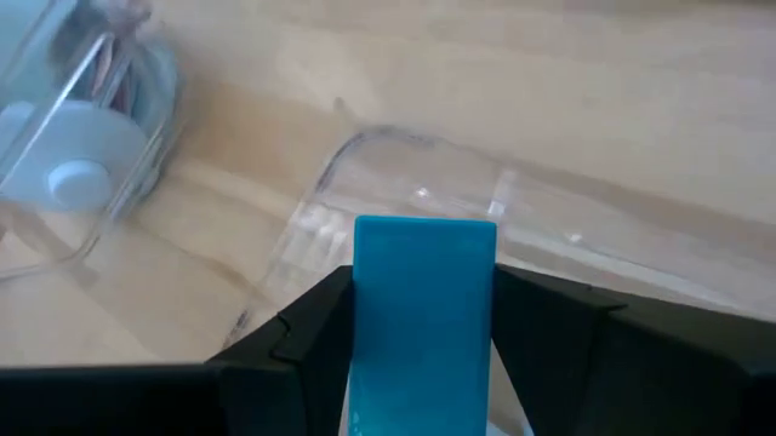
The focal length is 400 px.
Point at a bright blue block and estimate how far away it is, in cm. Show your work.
Pixel: (424, 258)
Edge pixels: (355, 325), (488, 329)
Size in pixels = sqrt((488 - 355)**2 + (329 - 325)**2) = 133 px
Actual size ~ 3.2 cm
Distance = focal length * actual size / size in pixels = 400 * 3.2 / 133 = 9.6 cm
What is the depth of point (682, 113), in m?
0.14
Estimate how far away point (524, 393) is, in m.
0.08
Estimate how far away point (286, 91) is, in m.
0.22
